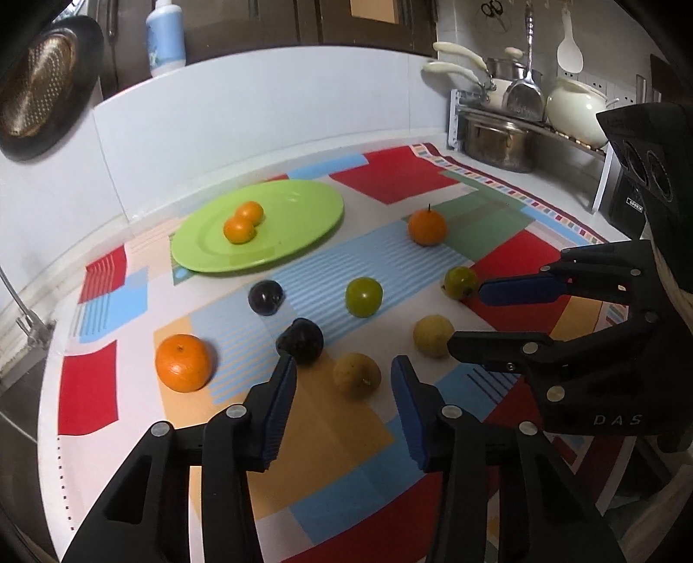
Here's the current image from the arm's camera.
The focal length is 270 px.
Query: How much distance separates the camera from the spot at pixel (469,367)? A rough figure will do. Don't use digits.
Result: one hundred sixty-one millimetres
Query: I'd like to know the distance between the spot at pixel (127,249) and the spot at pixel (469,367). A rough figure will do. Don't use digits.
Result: four hundred forty-seven millimetres
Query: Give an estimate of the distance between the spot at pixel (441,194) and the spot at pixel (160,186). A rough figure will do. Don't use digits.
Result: four hundred thirty millimetres
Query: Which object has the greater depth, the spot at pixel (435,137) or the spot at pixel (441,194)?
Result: the spot at pixel (435,137)
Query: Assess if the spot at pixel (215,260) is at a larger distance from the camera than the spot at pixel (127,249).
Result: no
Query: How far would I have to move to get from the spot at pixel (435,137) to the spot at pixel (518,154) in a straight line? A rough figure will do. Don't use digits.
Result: two hundred eight millimetres
